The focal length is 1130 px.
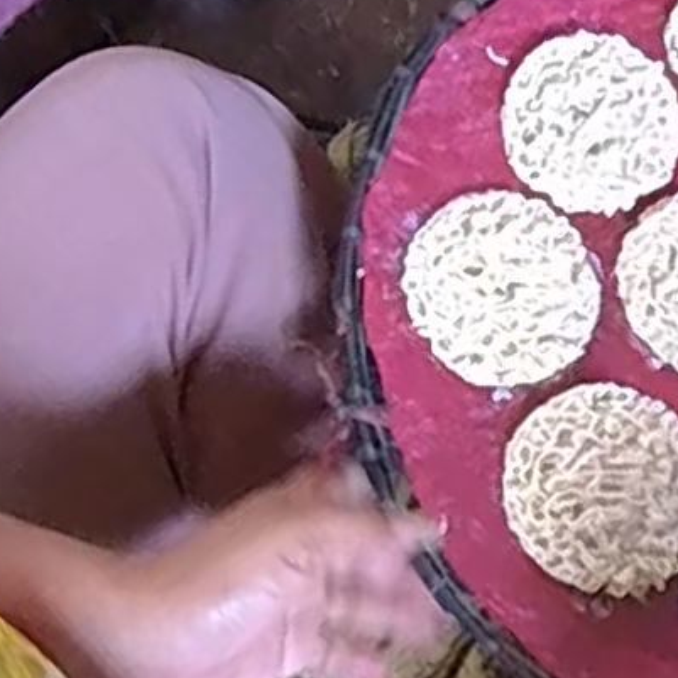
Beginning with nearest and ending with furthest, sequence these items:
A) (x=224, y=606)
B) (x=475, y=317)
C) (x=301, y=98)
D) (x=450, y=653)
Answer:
(x=224, y=606), (x=475, y=317), (x=450, y=653), (x=301, y=98)

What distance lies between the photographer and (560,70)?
0.48 metres

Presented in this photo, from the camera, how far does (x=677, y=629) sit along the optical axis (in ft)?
1.47

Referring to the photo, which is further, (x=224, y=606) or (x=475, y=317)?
(x=475, y=317)

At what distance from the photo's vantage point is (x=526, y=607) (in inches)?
17.54

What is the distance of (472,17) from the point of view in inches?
18.97

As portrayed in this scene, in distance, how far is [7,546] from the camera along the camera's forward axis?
38.7 centimetres

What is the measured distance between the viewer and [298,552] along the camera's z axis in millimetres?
385

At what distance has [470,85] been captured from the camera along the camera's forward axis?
1.578ft

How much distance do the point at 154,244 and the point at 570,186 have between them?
17.7 cm

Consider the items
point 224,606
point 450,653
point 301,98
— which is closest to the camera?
point 224,606

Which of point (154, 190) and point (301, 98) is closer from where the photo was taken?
point (154, 190)

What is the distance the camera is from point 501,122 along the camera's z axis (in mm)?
481

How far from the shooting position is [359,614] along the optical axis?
46.6 centimetres

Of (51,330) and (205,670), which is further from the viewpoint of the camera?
(51,330)

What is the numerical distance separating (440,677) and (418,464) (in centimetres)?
11.8

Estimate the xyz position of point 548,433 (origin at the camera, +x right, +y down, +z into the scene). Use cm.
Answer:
(7.9, 3.5, 45.2)

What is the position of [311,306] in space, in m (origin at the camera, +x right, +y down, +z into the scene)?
(-0.013, -0.015, 0.506)

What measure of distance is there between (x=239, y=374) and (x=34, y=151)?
0.441ft

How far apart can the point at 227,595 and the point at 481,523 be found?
4.56 inches

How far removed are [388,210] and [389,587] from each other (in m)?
0.15

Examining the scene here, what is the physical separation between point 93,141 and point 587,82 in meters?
0.21

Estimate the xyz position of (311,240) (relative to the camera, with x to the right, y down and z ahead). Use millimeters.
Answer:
(-13, -45, 512)
